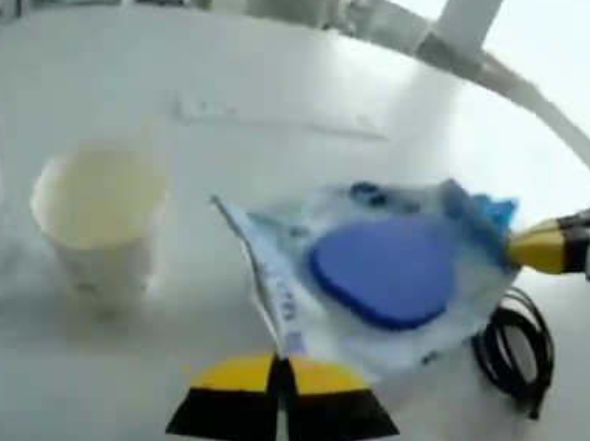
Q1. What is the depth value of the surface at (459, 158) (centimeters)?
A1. About 50.1 centimeters.

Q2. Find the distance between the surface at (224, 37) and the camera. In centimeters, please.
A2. Around 57.5 centimeters.

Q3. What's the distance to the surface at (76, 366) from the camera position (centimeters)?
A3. Roughly 14.2 centimeters.

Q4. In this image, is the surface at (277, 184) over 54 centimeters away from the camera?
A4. no

